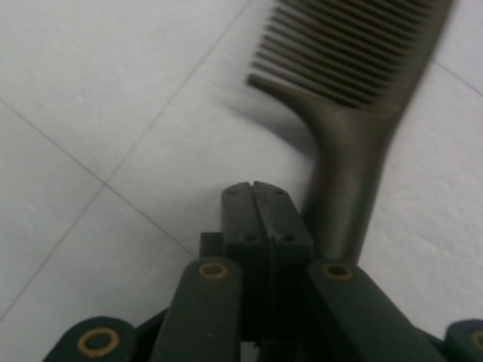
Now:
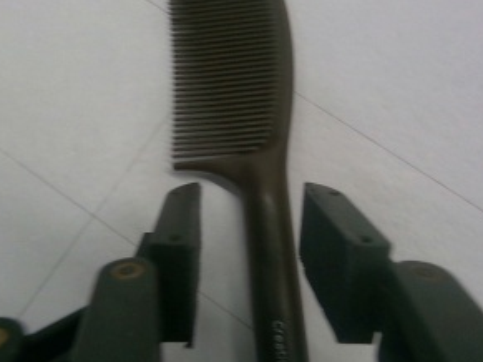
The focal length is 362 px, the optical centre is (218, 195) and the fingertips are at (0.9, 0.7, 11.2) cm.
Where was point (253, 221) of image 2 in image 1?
[319, 186]
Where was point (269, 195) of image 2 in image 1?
[353, 172]
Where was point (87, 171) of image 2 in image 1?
[98, 125]
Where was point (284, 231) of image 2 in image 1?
[361, 212]
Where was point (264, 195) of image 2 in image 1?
[346, 170]
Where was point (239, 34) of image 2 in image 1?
out of view
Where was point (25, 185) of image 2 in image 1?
[21, 139]
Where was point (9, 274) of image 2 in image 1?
[2, 250]
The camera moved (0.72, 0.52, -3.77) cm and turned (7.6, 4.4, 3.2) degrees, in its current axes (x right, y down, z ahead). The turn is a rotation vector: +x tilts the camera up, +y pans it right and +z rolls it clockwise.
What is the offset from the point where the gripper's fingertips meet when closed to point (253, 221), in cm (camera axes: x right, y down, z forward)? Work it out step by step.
Same point in image 1: (319, 186)
Lens distortion: small
With the camera's turn undone = (319, 186) rotated by (-7.6, -4.4, -3.2) degrees = (291, 229)
Shift in x = 291 - 253 = 38 px
Pixels from centre = 291 - 218 = 73 px
Depth = (focal length * move right - pixels from centre * move ahead) / shift = (362 * 0.72 - 73 * (-3.77)) / 38 = (260.64 - (-275.21)) / 38 = 535.85 / 38 = 14.1 cm
Right of the camera = (x - centre x) * depth / focal length = (253 - 218) * 14.1 / 362 = 1.4 cm
Down from the camera = (y - centre y) * depth / focal length = (221 - 195) * 14.1 / 362 = 1.0 cm
From the fingertips = (right, down, depth) - fingertips = (1.4, 1.0, 14.1) - (0.9, 0.7, 11.2) = (0.5, 0.3, 2.9) cm
If I closed now, would that point be between the fingertips? no
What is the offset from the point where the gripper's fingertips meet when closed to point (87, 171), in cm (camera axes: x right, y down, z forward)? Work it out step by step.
Same point in image 1: (98, 125)
Lens distortion: small
With the camera's turn undone = (98, 125) rotated by (-7.6, -4.4, -3.2) degrees = (66, 180)
Shift in x = 66 - 87 = -21 px
Pixels from centre = 66 - 218 = -152 px
Depth = (focal length * move right - pixels from centre * move ahead) / shift = (362 * 0.72 - (-152) * (-3.77)) / (-21) = (260.64 - 573.04) / (-21) = -312.4 / (-21) = 14.9 cm
Right of the camera = (x - centre x) * depth / focal length = (87 - 218) * 14.9 / 362 = -5.4 cm
Down from the camera = (y - centre y) * depth / focal length = (171 - 195) * 14.9 / 362 = -1.0 cm
From the fingertips = (right, down, depth) - fingertips = (-5.4, -1.0, 14.9) - (0.9, 0.7, 11.2) = (-6.3, -1.7, 3.7) cm
If I closed now, would that point be between the fingertips? no
